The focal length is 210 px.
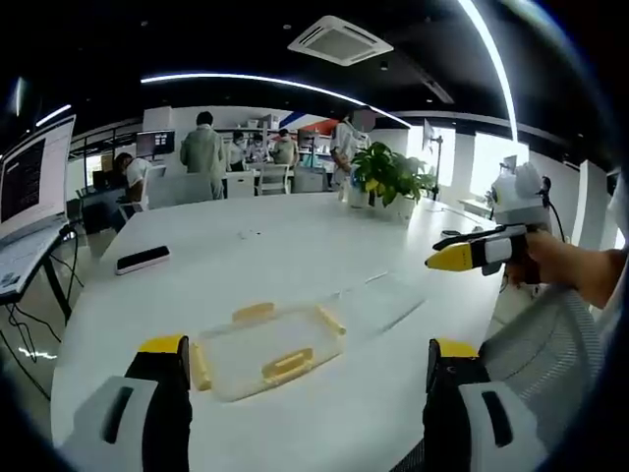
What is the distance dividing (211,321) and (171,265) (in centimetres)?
22.1

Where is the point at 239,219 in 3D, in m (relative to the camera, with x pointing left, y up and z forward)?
(0.268, 0.087, 0.731)

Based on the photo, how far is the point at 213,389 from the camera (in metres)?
0.164

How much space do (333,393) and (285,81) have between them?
185.46 inches

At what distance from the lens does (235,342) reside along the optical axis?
235mm

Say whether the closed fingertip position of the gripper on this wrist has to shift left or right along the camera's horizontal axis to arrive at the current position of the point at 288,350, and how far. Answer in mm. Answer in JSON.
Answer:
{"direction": "left", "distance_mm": 27}

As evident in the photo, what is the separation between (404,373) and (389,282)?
0.217 m

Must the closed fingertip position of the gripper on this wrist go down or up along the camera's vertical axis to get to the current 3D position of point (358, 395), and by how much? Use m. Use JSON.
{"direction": "down", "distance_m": 0.114}

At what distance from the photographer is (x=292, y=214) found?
0.827 metres

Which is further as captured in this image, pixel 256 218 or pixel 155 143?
pixel 155 143

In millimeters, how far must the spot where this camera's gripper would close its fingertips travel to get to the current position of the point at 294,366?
107

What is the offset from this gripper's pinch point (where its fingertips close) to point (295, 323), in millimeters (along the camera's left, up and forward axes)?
(21, -63, 159)

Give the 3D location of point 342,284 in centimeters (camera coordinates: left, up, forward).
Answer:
(-5.7, -7.7, 38.5)

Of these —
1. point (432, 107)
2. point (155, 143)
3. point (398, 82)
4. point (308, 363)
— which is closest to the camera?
point (308, 363)

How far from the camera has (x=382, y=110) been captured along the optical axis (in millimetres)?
4774

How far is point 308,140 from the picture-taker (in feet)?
14.353

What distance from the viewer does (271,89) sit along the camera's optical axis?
4087mm

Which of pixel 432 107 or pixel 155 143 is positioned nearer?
pixel 155 143

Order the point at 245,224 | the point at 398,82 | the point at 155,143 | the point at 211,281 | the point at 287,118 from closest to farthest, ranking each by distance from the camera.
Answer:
the point at 211,281, the point at 245,224, the point at 155,143, the point at 398,82, the point at 287,118

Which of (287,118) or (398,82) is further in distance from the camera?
(287,118)

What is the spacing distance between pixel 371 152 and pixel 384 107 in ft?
17.563

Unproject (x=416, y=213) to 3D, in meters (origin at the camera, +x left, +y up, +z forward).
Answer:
(-0.589, 0.168, 1.065)

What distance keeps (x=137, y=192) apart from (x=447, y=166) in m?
5.738

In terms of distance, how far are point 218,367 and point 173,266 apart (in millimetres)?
288

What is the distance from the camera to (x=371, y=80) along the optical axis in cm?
334.9

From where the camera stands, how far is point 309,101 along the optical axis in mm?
4723

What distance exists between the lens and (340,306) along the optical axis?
1.067ft
